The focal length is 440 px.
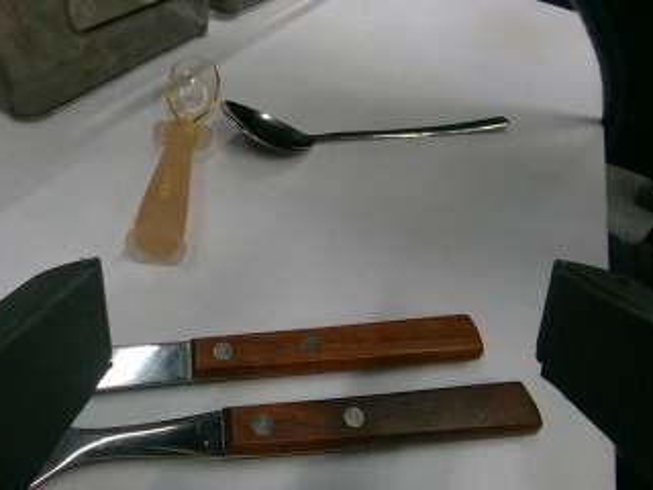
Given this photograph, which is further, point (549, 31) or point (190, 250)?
point (549, 31)

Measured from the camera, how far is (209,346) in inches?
5.29

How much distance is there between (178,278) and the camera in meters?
0.159

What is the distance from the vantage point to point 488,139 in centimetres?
27.6

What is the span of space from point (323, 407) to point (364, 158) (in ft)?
0.468

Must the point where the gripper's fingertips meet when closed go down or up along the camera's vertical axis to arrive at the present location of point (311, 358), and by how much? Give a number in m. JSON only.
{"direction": "down", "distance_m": 0.028}

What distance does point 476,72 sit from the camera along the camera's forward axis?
34.0 cm

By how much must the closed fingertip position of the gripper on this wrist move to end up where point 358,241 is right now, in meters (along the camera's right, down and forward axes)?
(0.015, -0.009, 0.079)

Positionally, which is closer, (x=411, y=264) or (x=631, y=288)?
(x=631, y=288)

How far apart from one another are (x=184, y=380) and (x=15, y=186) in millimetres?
113

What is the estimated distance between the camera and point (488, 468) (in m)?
0.139

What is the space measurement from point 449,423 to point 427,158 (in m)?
0.153

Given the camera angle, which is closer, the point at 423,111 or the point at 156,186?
the point at 156,186

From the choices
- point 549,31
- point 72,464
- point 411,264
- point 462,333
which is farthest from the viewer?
point 549,31

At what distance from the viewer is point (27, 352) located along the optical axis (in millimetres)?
61

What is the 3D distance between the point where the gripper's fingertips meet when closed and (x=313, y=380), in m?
0.047

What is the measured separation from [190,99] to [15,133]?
0.286ft

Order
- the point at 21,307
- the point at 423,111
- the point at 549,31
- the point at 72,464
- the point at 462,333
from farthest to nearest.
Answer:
1. the point at 549,31
2. the point at 423,111
3. the point at 462,333
4. the point at 72,464
5. the point at 21,307

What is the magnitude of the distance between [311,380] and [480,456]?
0.186 feet

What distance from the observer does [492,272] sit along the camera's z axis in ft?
0.652

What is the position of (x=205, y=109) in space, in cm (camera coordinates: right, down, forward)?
(-6.4, -7.1, 22.6)

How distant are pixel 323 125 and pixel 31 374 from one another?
209mm

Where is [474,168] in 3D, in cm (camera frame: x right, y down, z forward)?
(8.0, -4.2, 25.1)

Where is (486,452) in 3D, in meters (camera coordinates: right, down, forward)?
(0.049, 0.064, 0.142)

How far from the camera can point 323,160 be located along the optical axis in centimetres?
22.6

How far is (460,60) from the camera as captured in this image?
1.140 ft

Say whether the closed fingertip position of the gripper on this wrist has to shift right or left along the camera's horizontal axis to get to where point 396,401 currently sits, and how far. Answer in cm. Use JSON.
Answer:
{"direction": "right", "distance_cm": 2.2}
